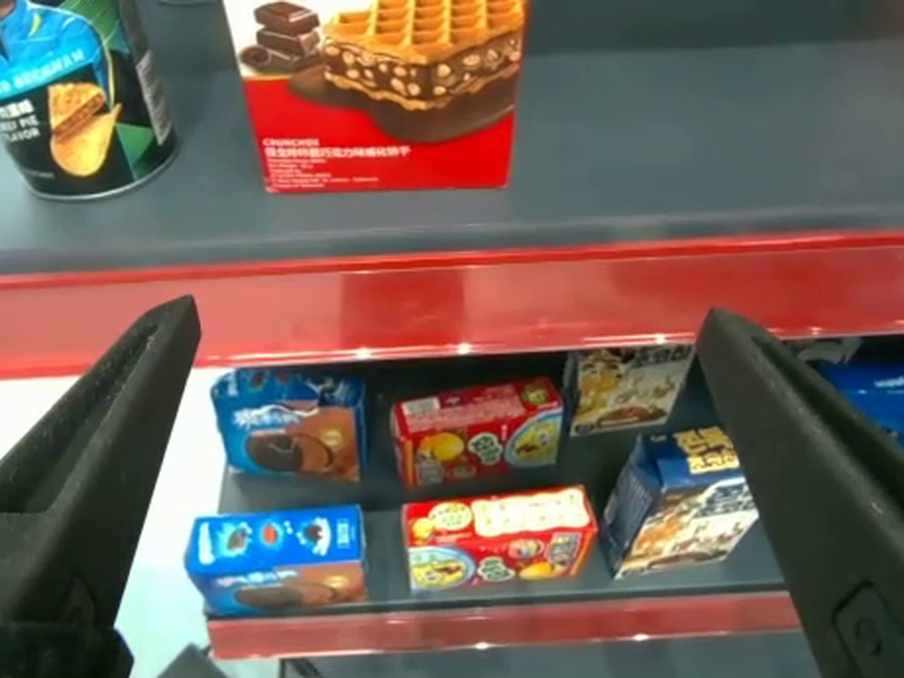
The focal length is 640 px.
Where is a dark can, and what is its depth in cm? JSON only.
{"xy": [54, 57], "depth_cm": 20.3}
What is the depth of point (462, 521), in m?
0.462
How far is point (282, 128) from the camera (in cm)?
22.1
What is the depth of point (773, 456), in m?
0.101
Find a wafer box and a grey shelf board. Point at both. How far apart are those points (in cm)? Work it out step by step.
Wafer box: at (382, 77), depth ≈ 20.9 cm
Grey shelf board: at (761, 116), depth ≈ 27.8 cm
Gap across the image ≈ 16.6 cm
Depth gap = 27.8 − 20.9 = 6.9 cm
Straight-line distance = √(gap across the image² + depth gap²) = √(16.6² + 6.9²) = 18.0 cm
